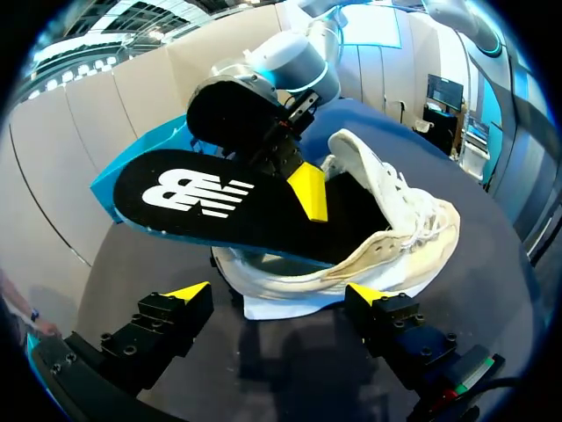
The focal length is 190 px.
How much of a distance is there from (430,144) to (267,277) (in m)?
0.570

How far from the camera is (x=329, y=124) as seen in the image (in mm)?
537

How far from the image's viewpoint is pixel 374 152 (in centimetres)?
37.4

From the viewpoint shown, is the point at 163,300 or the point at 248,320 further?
the point at 248,320

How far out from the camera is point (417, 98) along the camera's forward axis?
1.496 metres

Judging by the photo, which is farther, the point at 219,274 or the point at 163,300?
the point at 219,274

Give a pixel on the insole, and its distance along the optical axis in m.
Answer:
(211,207), 0.098 m

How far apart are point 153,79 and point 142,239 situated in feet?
8.157

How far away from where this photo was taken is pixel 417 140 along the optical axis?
15.67 inches

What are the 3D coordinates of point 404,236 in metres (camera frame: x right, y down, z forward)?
(0.087, 0.014, 0.108)

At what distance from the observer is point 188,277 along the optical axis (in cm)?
23.1

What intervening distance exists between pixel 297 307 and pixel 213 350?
0.108 meters

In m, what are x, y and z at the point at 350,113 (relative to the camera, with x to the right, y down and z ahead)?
(0.279, -0.396, 0.607)

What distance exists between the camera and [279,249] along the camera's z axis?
10.7 cm

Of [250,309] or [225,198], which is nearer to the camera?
[225,198]

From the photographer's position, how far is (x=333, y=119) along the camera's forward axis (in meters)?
0.575

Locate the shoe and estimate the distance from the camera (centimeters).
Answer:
(395, 237), 10.8 centimeters

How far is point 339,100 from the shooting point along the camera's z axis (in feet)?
2.624

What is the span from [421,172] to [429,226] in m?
0.253
